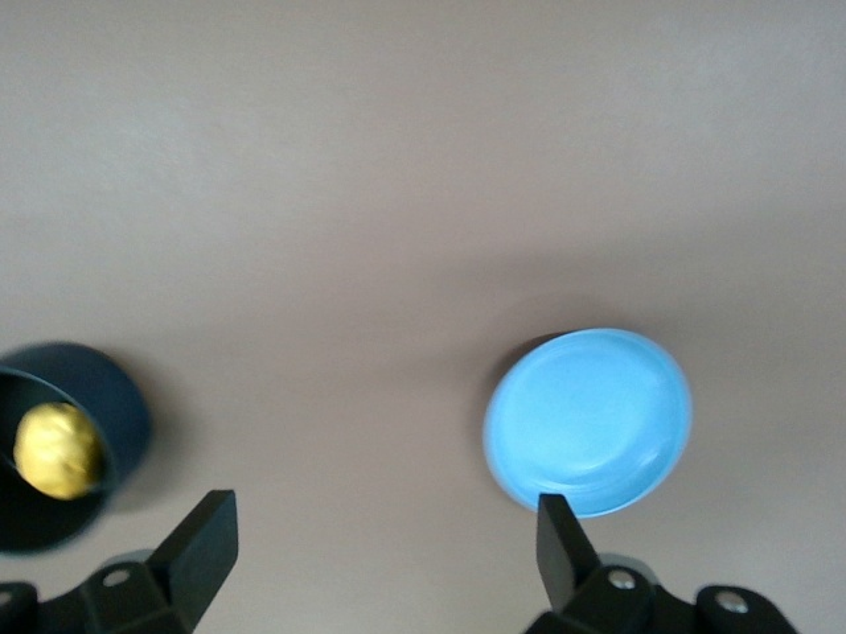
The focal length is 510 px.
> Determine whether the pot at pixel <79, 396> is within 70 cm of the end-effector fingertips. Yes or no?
yes
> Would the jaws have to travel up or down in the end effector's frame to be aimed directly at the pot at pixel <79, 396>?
down
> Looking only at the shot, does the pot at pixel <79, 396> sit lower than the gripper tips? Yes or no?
no
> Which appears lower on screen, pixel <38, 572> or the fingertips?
pixel <38, 572>
